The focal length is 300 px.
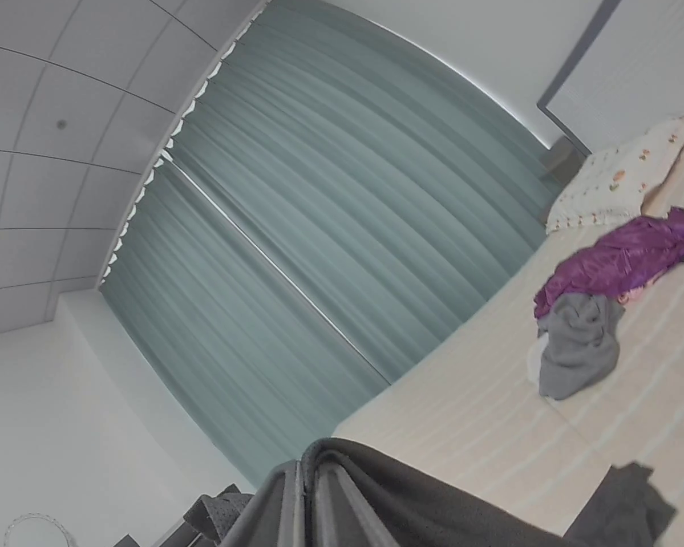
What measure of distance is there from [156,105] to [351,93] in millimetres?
1459

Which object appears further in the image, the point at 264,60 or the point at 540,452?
the point at 264,60

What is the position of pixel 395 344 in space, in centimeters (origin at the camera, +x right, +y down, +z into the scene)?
(34.1, 43.7, 180.9)

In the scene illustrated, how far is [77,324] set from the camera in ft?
6.717

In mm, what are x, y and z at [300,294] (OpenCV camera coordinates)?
(-274, 138, 1943)

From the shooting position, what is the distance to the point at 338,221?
185.8cm

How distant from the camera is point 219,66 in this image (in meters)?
2.009

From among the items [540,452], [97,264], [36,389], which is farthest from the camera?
[97,264]

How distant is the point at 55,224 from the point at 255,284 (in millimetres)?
1743

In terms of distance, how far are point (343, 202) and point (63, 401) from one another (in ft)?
9.241

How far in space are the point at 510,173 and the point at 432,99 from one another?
0.629m

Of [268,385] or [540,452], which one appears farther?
[268,385]

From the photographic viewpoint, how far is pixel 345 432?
53.68 inches

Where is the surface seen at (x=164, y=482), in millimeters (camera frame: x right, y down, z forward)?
(-1489, 1767, 1841)

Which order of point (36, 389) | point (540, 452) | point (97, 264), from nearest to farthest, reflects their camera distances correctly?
1. point (540, 452)
2. point (36, 389)
3. point (97, 264)

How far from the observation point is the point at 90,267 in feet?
7.516

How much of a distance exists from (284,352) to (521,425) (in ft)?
5.599

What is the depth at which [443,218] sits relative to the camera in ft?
5.611

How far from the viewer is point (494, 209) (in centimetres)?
164.0

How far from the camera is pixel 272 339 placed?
6.611 feet

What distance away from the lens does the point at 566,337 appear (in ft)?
1.558

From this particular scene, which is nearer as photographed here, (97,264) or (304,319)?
(304,319)

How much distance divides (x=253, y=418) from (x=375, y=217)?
1.764m
